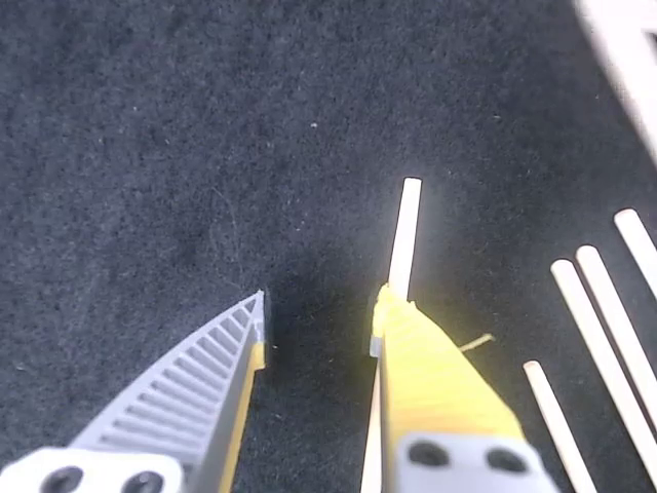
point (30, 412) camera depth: 11.6 cm
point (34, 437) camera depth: 11.6 cm
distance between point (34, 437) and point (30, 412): 0.6 cm
